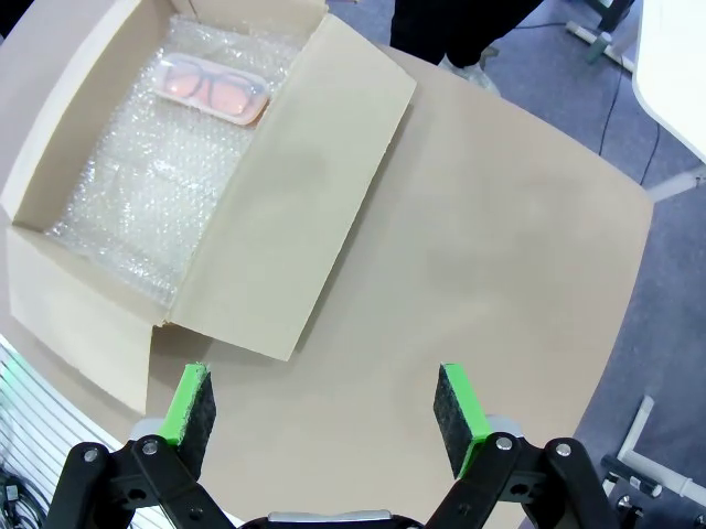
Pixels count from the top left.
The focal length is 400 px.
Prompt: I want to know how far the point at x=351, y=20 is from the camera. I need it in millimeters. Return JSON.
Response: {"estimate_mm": 1413}

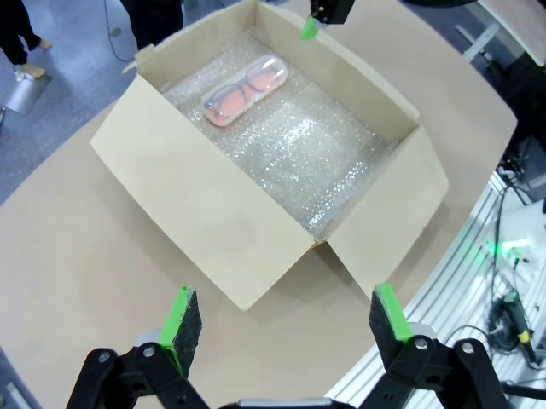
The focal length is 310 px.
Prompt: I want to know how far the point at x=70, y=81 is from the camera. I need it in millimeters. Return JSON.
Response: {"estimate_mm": 1457}

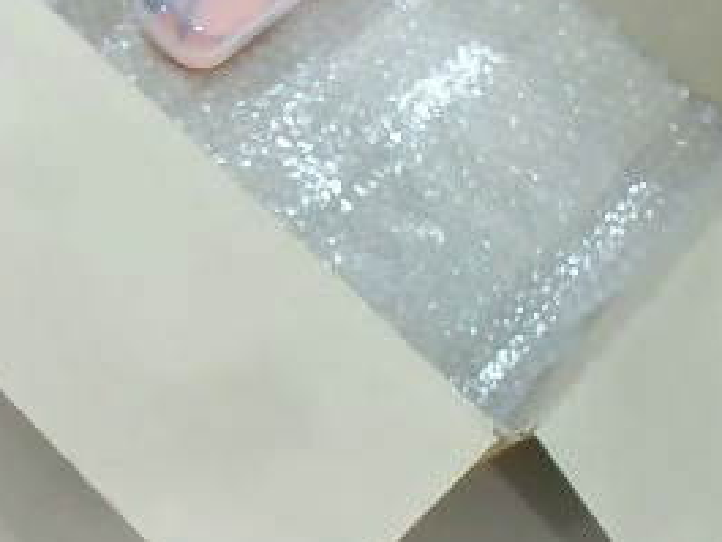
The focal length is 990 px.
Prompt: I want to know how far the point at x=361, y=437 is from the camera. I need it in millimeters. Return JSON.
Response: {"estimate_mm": 362}

